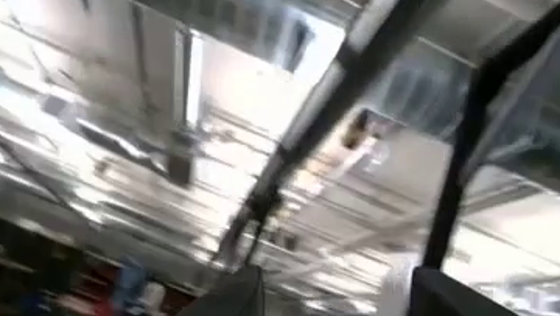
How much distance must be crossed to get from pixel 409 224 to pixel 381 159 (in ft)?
4.13

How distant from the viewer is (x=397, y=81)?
8.618 feet

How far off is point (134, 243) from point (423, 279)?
610.3 cm

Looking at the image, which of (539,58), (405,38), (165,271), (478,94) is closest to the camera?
(539,58)

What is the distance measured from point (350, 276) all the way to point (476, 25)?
361.1 centimetres

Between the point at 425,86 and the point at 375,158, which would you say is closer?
the point at 425,86

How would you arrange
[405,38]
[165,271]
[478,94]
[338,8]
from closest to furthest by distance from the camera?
1. [478,94]
2. [405,38]
3. [338,8]
4. [165,271]

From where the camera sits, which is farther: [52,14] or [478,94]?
[52,14]

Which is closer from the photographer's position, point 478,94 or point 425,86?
point 478,94

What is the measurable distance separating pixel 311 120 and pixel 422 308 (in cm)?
249.8

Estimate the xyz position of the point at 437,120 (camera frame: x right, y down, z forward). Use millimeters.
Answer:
(864, -201, 2756)

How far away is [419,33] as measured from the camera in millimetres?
1702

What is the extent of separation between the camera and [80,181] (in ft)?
19.61

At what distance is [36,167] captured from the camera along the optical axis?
19.444 feet

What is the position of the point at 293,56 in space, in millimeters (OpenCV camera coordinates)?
(71, -522, 2688)

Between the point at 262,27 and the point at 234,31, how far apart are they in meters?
0.17

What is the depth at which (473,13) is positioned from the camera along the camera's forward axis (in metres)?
2.50

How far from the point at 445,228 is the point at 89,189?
572.9 cm

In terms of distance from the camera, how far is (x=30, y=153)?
5.92m

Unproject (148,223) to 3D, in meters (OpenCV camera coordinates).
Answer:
(-1.548, 0.777, 5.950)

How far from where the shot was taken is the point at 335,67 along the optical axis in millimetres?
2103

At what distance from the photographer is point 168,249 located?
584.1 cm

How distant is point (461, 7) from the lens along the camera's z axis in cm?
250.0
